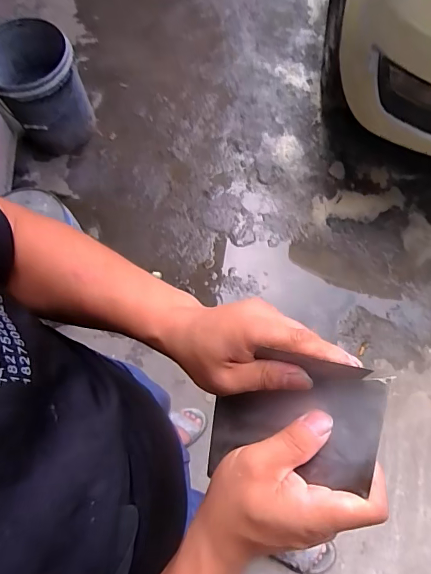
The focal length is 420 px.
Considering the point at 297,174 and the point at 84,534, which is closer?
the point at 84,534

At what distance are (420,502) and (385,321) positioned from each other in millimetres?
600

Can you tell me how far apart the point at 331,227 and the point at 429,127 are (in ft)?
1.773

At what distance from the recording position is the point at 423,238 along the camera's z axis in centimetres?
162.5

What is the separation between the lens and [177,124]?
178.9 centimetres

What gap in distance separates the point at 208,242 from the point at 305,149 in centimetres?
60.1

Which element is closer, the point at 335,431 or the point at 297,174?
the point at 335,431

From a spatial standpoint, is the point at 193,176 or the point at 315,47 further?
the point at 315,47

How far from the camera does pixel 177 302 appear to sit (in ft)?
1.150

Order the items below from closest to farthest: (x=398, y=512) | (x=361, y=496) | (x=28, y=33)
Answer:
(x=361, y=496), (x=398, y=512), (x=28, y=33)

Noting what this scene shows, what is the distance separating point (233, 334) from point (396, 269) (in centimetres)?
159.9

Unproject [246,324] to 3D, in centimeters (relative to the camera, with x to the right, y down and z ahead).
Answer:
(2.2, 2.6, 29.2)

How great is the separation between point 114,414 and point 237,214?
1411 millimetres

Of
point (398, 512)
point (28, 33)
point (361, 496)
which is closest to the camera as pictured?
point (361, 496)

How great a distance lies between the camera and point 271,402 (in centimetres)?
31.8

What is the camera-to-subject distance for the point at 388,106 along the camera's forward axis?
1.231 metres

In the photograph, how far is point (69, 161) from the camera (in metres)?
1.824

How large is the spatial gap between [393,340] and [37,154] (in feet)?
5.310

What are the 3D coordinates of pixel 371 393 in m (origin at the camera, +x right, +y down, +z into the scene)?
(0.103, 0.070, 0.274)

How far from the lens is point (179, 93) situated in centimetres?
193.7

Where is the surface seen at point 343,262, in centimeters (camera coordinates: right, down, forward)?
(52.2, -10.1, 168.7)

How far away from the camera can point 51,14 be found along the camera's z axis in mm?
2058

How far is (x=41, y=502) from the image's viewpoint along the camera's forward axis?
0.263 m
